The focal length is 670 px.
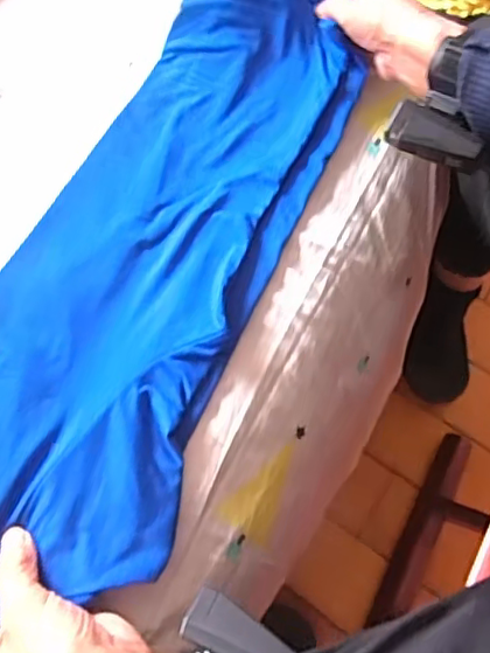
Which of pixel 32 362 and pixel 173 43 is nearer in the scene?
pixel 32 362

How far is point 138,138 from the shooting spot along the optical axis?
582 mm

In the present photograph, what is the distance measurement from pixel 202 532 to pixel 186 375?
0.10 m

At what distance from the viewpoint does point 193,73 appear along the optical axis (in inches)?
22.96

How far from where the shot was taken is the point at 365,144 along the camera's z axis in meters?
0.57

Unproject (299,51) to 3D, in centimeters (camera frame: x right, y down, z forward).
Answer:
(4.9, -25.0, 56.8)

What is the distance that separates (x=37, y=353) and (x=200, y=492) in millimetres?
154

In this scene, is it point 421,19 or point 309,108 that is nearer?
point 421,19

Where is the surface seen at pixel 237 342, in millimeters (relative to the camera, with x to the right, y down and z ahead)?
(-5, 8, 520)

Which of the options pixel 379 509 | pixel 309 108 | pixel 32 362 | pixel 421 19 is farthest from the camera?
pixel 379 509

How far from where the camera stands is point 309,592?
0.84m

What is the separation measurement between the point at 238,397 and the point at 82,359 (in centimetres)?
11.9

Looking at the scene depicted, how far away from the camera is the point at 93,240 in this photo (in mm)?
543

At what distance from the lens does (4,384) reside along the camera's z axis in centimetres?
50.1

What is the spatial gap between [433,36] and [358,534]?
0.61m

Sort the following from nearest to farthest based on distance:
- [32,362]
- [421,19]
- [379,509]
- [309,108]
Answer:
[421,19] < [32,362] < [309,108] < [379,509]

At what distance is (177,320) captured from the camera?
512 mm

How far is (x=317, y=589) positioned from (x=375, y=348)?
1.243ft

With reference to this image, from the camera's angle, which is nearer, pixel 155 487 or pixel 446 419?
pixel 155 487

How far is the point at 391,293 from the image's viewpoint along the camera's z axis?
1.935 ft

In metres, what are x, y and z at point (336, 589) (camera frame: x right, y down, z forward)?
(0.109, 0.294, 0.845)

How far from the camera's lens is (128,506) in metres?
0.48

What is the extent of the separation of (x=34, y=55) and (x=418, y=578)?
0.74 m
